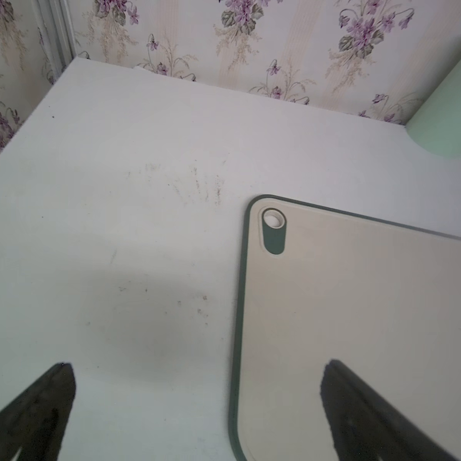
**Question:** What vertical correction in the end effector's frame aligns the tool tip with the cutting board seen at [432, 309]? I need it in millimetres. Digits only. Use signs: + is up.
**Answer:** -123

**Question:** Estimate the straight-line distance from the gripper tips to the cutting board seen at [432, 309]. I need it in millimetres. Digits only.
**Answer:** 332

